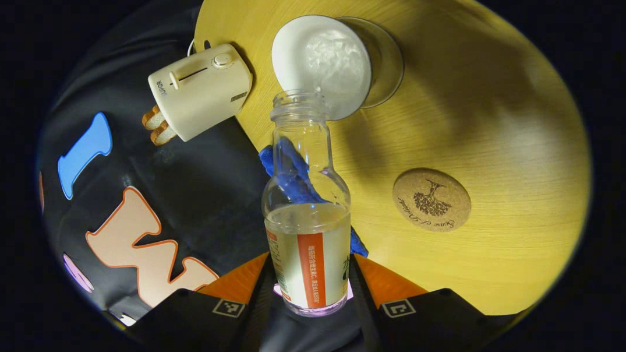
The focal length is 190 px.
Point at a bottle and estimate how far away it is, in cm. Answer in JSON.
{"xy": [306, 192], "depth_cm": 10.0}
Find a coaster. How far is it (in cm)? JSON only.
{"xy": [431, 196], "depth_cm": 17.2}
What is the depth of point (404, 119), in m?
0.146
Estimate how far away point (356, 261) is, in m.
0.122
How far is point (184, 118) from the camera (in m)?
0.222
